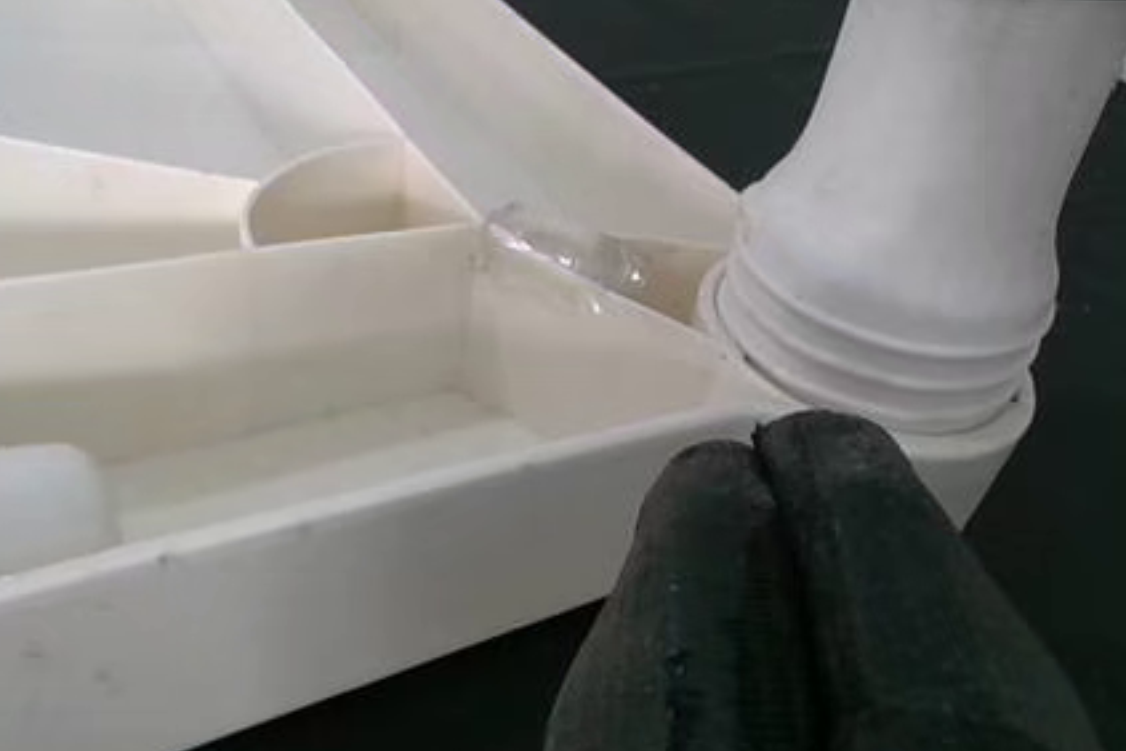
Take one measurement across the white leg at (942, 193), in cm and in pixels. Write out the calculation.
True span ≈ 4.1 cm
Edges: (797, 147), (1053, 228)
Span in pixels = √((1053 − 797)² + (228 − 147)²) = 269 px
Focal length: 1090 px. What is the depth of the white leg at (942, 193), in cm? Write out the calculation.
Depth = focal length × true span ÷ span in pixels = 1090 × 4.1 ÷ 269 = 16.6 cm
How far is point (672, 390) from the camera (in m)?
0.18
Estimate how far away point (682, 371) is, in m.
0.18
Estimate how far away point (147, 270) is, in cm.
16.2
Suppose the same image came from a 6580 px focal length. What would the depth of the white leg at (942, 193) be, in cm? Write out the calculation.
Depth = focal length × true span ÷ span in pixels = 6580 × 4.1 ÷ 269 = 100.3 cm
